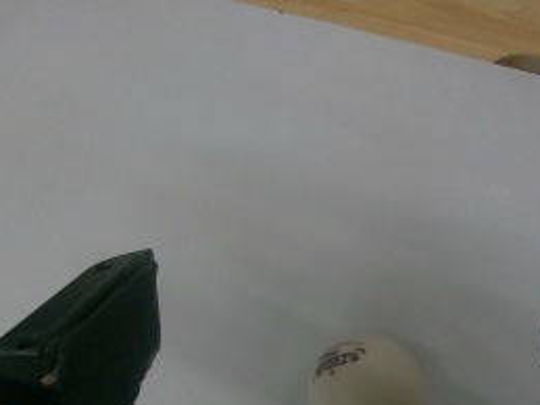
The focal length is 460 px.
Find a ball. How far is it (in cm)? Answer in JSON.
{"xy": [365, 393], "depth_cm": 14.5}
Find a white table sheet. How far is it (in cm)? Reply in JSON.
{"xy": [282, 157], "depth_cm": 23.6}
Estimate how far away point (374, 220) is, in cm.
21.5
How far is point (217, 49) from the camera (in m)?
0.275
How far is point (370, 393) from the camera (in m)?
0.145
